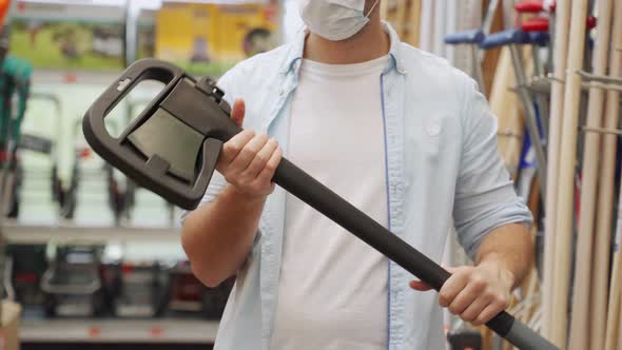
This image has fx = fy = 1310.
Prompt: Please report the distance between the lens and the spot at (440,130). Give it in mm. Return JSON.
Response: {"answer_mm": 2081}

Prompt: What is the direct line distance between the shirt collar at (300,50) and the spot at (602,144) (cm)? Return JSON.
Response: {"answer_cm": 53.3}

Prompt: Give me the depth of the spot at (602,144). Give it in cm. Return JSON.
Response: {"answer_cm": 219.7}

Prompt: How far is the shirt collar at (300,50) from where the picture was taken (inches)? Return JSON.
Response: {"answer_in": 83.3}

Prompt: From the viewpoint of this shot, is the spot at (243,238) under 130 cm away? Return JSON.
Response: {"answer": false}

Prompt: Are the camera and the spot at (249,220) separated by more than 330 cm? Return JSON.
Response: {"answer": false}

